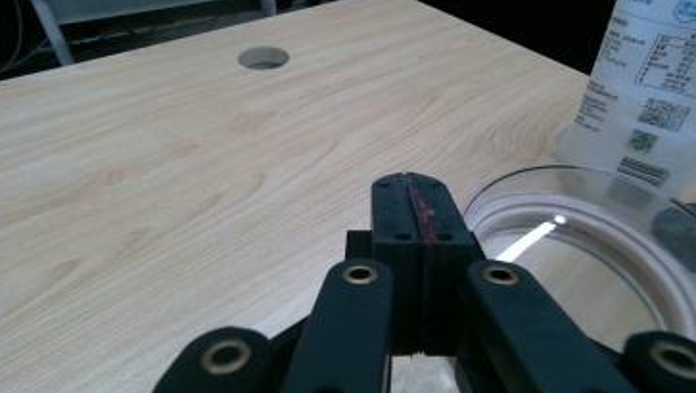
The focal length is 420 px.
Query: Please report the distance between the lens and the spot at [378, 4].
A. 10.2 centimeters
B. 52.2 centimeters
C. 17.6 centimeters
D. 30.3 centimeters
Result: B. 52.2 centimeters
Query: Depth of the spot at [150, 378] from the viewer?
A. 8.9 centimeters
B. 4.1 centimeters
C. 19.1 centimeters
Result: C. 19.1 centimeters
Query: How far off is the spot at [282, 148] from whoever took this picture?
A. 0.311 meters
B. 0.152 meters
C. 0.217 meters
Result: A. 0.311 meters
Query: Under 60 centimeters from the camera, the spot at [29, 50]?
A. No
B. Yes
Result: A. No
